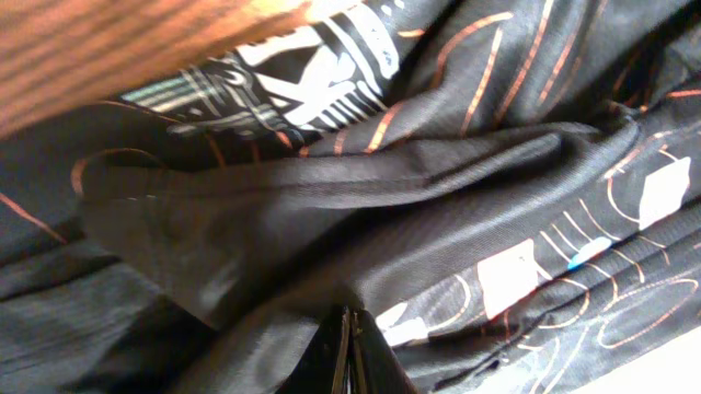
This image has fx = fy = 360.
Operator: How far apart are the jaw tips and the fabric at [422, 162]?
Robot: 47 mm
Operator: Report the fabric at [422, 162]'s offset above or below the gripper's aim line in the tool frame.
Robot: 41 mm up
